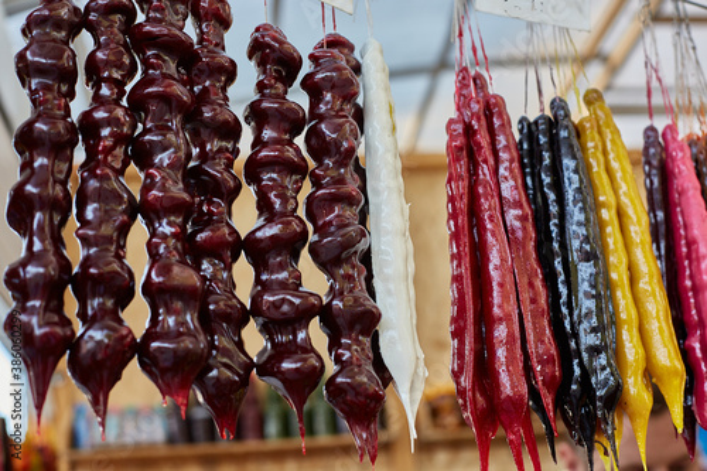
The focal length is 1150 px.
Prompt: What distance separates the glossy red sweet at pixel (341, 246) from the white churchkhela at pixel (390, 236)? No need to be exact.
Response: about 5 cm

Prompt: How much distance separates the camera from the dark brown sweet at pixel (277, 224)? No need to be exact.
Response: about 70 cm

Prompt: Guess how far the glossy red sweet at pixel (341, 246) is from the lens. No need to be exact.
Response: about 71 cm

